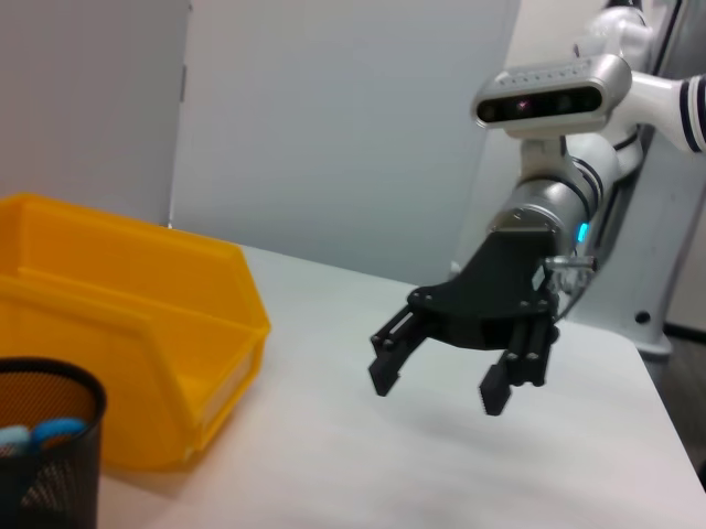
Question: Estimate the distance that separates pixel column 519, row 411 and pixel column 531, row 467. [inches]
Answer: 3.1 in.

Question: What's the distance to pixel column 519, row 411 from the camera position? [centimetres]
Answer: 58.6 cm.

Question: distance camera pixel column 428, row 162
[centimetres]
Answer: 86.7 cm.

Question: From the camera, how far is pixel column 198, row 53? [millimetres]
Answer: 816 mm.

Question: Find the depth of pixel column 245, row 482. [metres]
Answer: 0.445 m.

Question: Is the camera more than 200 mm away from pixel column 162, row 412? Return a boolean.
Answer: True

